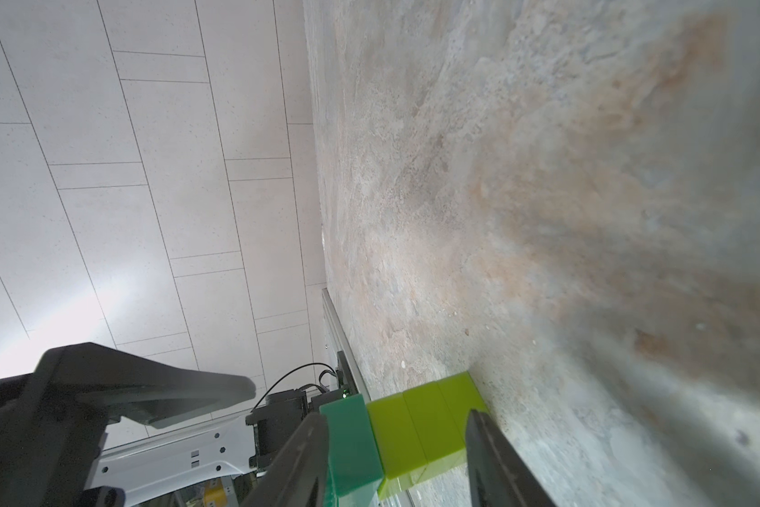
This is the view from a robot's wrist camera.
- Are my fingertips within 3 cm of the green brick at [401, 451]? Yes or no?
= no
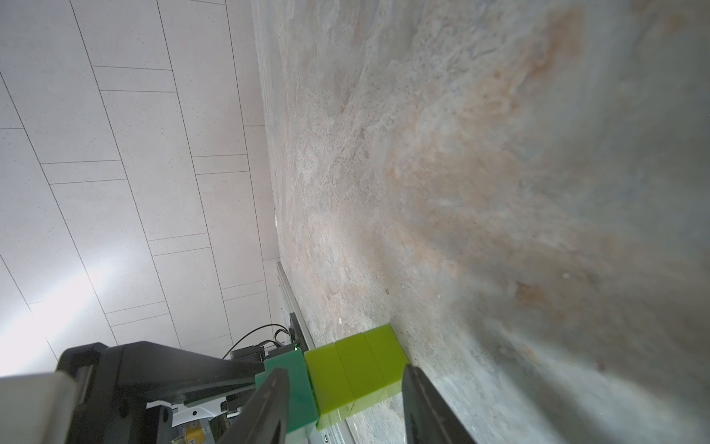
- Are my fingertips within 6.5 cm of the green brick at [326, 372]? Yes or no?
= yes
